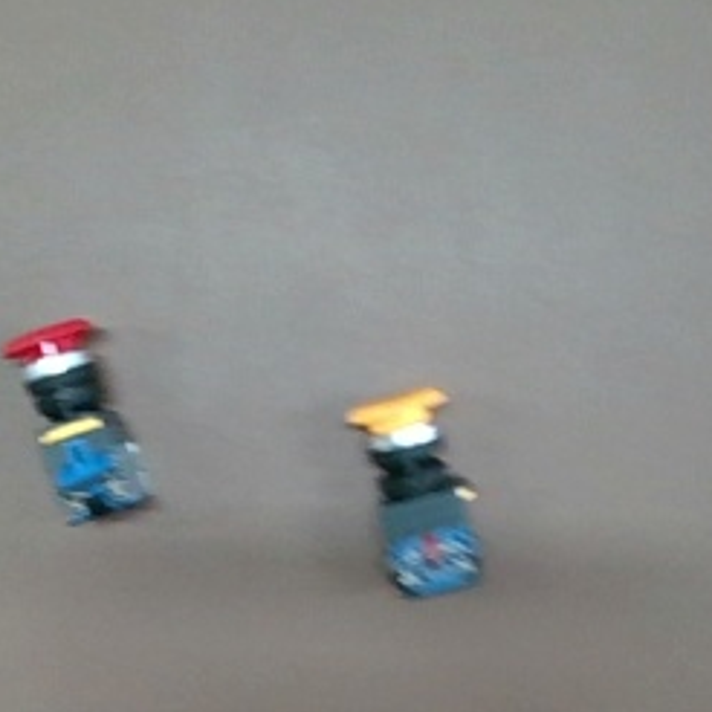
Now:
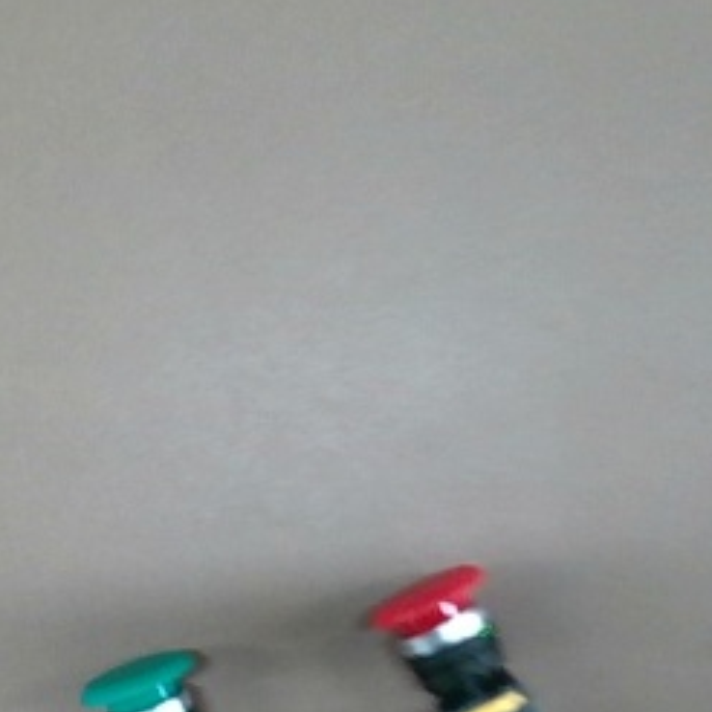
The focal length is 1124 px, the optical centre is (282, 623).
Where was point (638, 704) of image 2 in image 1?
[215, 454]
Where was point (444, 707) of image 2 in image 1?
[48, 427]
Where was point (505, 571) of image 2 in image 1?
[121, 331]
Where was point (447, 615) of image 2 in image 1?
[49, 350]
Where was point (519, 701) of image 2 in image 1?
[95, 426]
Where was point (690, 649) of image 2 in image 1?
[260, 415]
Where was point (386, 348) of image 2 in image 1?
[44, 135]
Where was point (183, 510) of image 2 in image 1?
out of view
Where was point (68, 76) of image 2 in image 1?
out of view
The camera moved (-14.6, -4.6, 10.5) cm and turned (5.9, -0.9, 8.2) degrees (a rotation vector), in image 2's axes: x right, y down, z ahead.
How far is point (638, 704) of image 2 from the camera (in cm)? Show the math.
In image 1: (215, 454)
Lens distortion: small
Corrected for the turn = (215, 454) rotated by (-5.9, 0.9, -8.2) degrees = (218, 581)
Parallax in x = 218 − 638 = -420 px
Pixels from centre = 218 − 282 = -64 px
Depth = (focal length × move right − pixels from centre × move ahead) / parallax = (1124 × (-14.6) − (-64) × 10.5) / (-420) = (-16410.4 − (-672)) / (-420) = -15738.4 / (-420) = 37.5 cm
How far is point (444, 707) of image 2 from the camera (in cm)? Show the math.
In image 1: (48, 427)
Lens distortion: small
Corrected for the turn = (48, 427) rotated by (-5.9, 0.9, -8.2) degrees = (52, 578)
Parallax in x = 52 − 444 = -392 px
Pixels from centre = 52 − 282 = -230 px
Depth = (focal length × move right − pixels from centre × move ahead) / parallax = (1124 × (-14.6) − (-230) × 10.5) / (-392) = (-16410.4 − (-2415)) / (-392) = -13995.4 / (-392) = 35.7 cm
